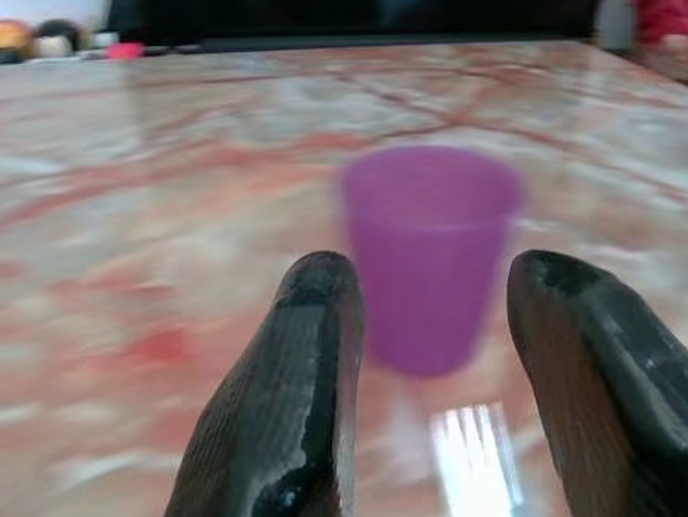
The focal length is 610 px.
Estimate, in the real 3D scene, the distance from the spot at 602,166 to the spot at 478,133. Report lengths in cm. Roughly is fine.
11 centimeters.

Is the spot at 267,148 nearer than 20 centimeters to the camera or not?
No.

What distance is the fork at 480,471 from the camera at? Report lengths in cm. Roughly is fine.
22 centimeters.

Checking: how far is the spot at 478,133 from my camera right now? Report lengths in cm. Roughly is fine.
53 centimeters.

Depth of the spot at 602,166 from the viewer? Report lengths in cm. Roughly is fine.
46 centimeters.

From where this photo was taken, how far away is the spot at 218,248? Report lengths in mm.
357 millimeters.

